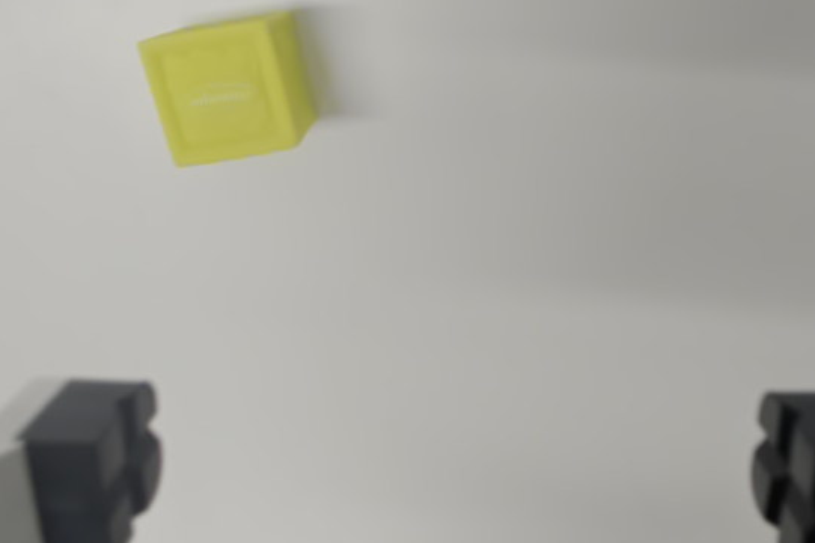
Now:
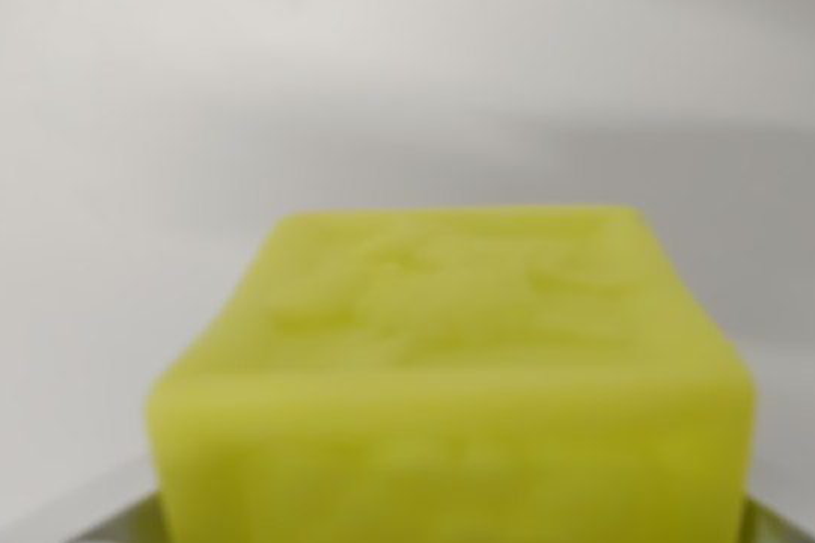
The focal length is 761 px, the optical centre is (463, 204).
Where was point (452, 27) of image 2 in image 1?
out of view
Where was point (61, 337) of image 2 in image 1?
[47, 172]
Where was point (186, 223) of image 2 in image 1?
[99, 98]
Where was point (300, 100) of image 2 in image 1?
[143, 21]
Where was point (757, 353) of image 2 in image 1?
[418, 122]
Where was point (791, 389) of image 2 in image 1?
[443, 140]
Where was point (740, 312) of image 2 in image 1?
[402, 100]
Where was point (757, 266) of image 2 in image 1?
[404, 73]
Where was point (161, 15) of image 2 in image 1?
out of view
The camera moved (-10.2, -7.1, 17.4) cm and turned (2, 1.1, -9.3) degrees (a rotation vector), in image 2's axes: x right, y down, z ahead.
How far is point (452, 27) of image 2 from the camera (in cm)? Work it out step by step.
In image 1: out of view, so can't triangulate
Estimated depth ≈ 18.1 cm
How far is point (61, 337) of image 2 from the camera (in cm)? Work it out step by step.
In image 1: (47, 172)
Lens distortion: small
Without the rotation = (47, 172) rotated by (-2, -1.1, 9.3) degrees = (38, 130)
Shift in y = 130 - 337 = -207 px
Pixels from centre = 130 - 204 = -74 px
Depth = (focal length × move down - pixels from centre × move ahead) / shift = (761 × (-7.1) - (-74) × 17.4) / (-207) = (-5403.1 - (-1287.6)) / (-207) = -4115.5 / (-207) = 19.9 cm
